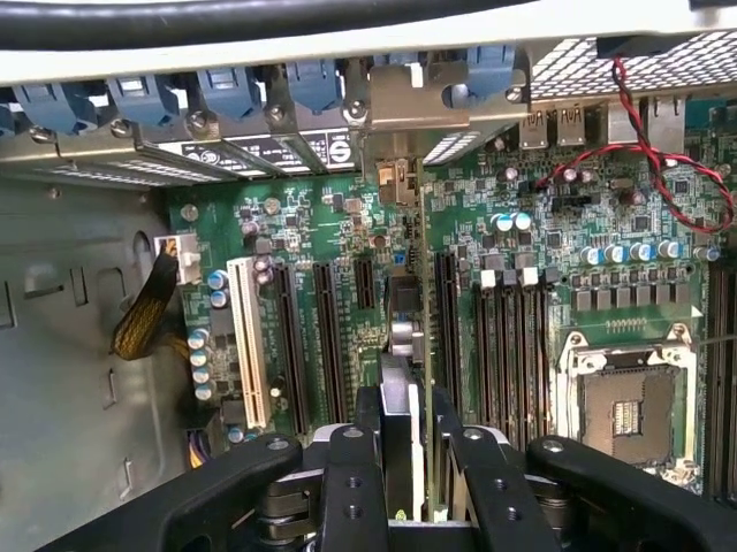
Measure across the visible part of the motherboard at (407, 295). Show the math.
Real span ≈ 27.0 cm
Edges: (202, 275), (712, 325)
Span in pixels = √((712 − 202)² + (325 − 275)²) = 512 px
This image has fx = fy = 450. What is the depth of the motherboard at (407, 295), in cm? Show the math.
Distance from the camera = focal length × real span ÷ span in pixels = 450 × 27.0 ÷ 512 = 23.7 cm
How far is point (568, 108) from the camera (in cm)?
20.5
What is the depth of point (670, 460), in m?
0.246
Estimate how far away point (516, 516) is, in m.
0.078
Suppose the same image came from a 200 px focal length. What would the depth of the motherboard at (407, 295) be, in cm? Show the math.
Distance from the camera = focal length × real span ÷ span in pixels = 200 × 27.0 ÷ 512 = 10.5 cm
